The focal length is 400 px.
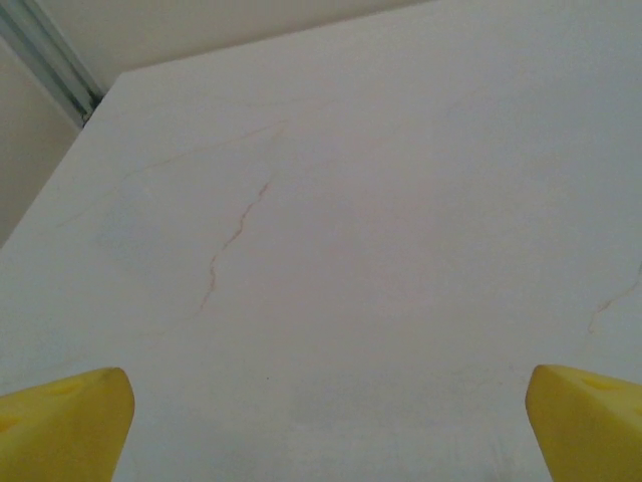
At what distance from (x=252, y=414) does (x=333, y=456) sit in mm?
40

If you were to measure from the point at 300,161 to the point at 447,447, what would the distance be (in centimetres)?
18.9

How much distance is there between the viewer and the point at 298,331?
189 mm

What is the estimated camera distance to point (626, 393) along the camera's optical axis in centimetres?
7.4

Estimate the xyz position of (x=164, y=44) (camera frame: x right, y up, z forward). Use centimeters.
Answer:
(-16.8, 20.9, 41.7)

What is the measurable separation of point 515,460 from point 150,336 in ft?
0.57

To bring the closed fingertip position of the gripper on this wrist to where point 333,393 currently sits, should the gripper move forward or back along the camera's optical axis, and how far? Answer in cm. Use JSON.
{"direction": "forward", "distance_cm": 7.3}

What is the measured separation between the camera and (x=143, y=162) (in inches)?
12.36

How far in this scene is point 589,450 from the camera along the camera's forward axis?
0.07m

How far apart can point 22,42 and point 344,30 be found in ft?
1.05

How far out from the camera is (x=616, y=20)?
281mm

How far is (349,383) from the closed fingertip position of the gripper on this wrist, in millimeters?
79

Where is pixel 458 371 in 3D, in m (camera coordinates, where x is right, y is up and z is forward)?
(0.056, -0.053, 0.160)

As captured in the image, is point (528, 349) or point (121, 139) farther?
point (121, 139)

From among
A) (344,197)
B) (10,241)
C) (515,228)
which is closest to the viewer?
(515,228)

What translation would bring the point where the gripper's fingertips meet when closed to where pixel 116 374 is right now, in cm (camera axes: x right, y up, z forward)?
(-4.8, 0.4, -0.4)

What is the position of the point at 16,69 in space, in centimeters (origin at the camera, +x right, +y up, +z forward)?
(-30.6, 17.1, 39.2)

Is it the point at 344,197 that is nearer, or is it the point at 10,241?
the point at 344,197

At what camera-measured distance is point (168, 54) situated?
42.6cm

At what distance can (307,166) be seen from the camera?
0.861 ft

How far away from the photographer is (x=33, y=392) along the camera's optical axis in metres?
0.08

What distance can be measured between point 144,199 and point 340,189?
0.476 feet

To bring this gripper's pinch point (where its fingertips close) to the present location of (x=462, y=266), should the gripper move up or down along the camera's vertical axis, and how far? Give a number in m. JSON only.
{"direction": "up", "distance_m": 0.022}

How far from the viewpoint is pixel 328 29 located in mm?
381

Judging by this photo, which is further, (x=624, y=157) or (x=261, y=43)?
(x=261, y=43)

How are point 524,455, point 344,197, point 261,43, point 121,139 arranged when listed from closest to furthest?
1. point 524,455
2. point 344,197
3. point 121,139
4. point 261,43
